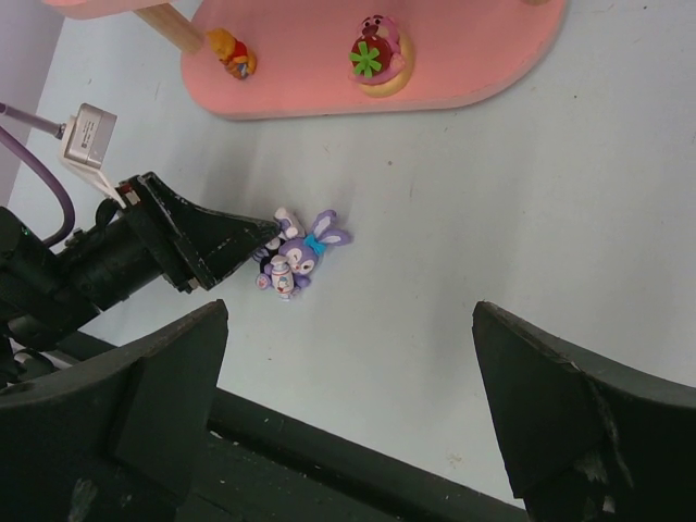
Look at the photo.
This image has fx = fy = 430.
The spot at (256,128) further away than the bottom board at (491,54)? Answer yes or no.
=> Yes
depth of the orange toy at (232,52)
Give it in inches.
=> 16.0 in
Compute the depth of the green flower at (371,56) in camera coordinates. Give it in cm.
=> 31.9 cm
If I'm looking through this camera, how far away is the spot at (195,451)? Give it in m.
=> 0.121 m
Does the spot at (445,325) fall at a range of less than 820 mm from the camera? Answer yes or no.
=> Yes
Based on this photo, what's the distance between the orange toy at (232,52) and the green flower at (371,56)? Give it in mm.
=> 164 mm
